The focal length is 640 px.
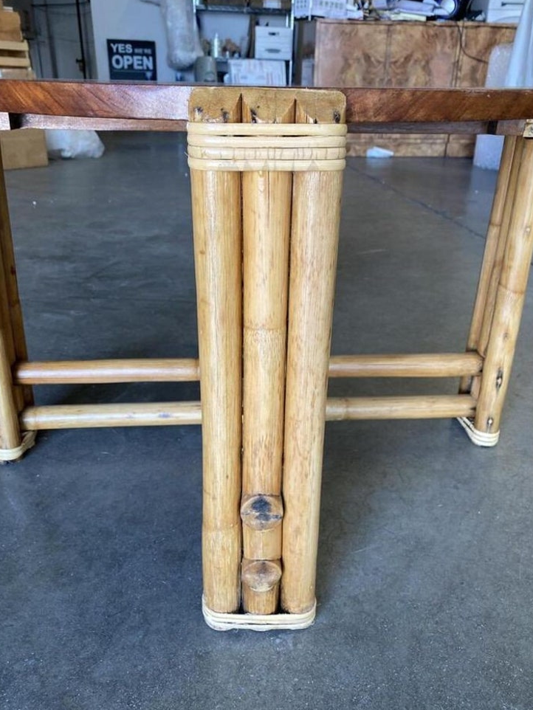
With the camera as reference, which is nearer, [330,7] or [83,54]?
[330,7]

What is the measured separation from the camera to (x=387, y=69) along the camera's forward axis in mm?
5303

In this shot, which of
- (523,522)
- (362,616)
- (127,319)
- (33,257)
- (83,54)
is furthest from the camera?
(83,54)

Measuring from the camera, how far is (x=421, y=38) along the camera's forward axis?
525 centimetres

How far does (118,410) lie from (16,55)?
14.5ft

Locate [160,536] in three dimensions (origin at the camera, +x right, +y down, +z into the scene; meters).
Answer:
(-0.18, 0.31, 1.09)

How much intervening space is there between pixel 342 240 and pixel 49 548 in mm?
2244

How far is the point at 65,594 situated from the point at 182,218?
8.64 feet

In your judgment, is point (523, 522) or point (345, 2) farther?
point (345, 2)

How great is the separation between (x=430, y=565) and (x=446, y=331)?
1.06 metres

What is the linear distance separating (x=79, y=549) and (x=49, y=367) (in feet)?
1.32

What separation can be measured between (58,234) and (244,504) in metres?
2.49

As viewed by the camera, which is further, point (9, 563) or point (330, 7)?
point (330, 7)

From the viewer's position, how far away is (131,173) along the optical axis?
4594 mm

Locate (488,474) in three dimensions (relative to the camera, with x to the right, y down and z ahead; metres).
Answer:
(0.45, 0.24, 1.29)

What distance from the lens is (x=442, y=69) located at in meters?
5.37

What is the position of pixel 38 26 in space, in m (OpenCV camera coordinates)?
(-3.48, -5.01, 9.77)

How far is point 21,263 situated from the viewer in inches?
102

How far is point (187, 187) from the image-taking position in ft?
13.4

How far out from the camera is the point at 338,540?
109 centimetres

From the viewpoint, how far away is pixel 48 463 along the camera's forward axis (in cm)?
128

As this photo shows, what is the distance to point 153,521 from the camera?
1124 mm

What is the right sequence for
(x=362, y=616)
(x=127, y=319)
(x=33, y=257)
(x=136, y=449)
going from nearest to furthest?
1. (x=362, y=616)
2. (x=136, y=449)
3. (x=127, y=319)
4. (x=33, y=257)
